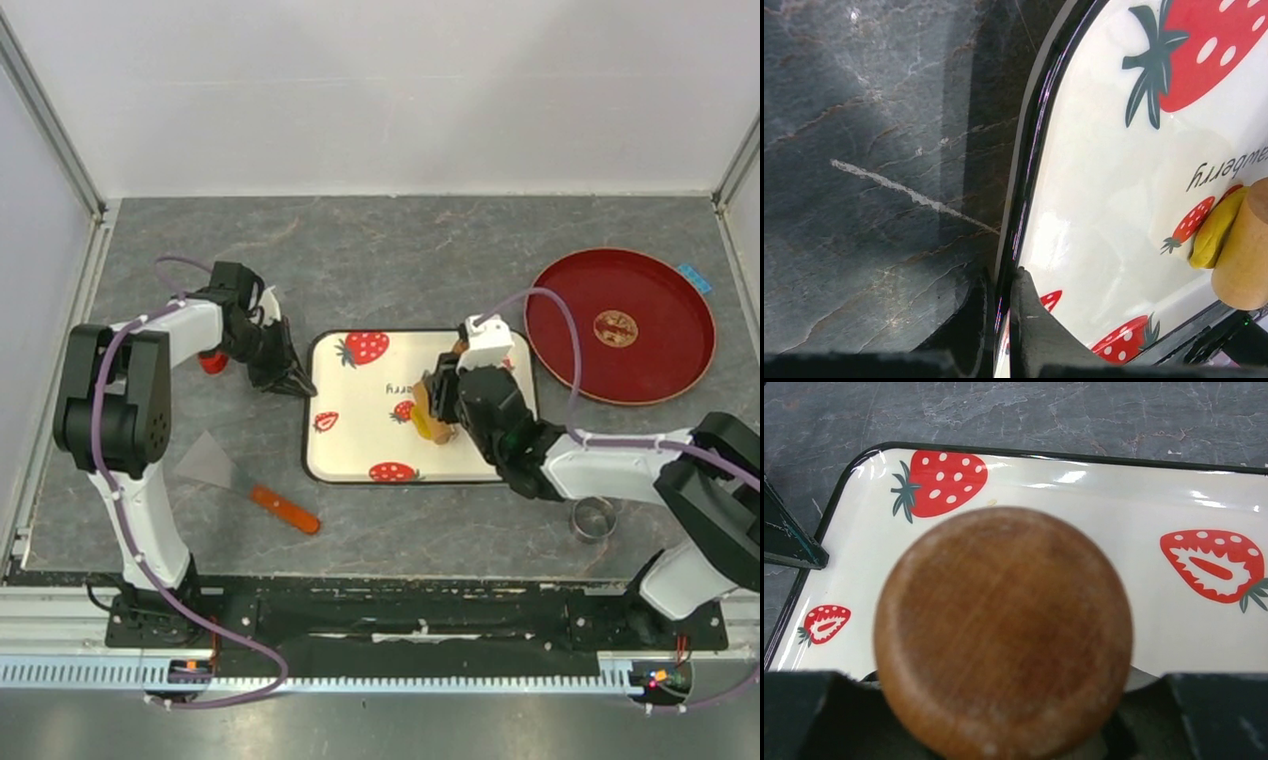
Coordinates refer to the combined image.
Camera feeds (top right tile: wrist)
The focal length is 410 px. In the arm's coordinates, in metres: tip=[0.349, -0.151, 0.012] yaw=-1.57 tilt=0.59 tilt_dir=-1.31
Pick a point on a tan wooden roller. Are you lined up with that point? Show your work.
Tan wooden roller: pixel (1263, 245)
Spot straight below the gripper: (995, 267)
Gap right in the picture ≈ 0.158 m
Gap up in the picture ≈ -0.047 m (as if seen from straight overhead; perspective puts the point's pixel above the landing spot)
Picture right, in the arm's axes = (cos(yaw), sin(yaw)) = (cos(-1.57), sin(-1.57)) = (0.001, -1.000)
Picture up, in the arm's axes = (-sin(yaw), cos(yaw)) = (1.000, 0.001)
Move = gap right × picture right + gap up × picture up = 0.158 × (0.001, -1.000) + (-0.047) × (1.000, 0.001) = (-0.047, -0.158) m
Target = tip + move = (0.349, -0.151) + (-0.047, -0.158) = (0.302, -0.309) m
Distance to move = √((-0.047)² + (-0.158)²) = 0.165 m
Lined up (within 0.02 m)? 0.165 ≥ 0.02, so no
